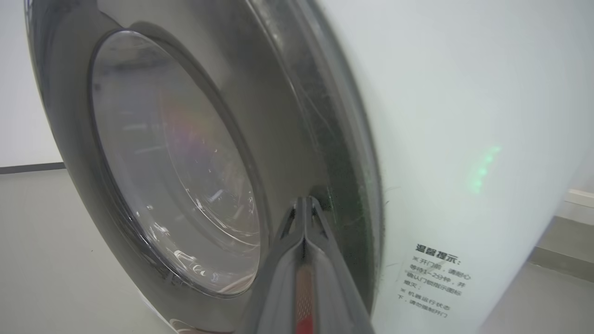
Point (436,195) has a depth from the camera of 0.11 m.
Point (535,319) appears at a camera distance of 0.59 m.
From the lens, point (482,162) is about 0.09 m away.
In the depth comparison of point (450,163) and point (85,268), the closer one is point (450,163).
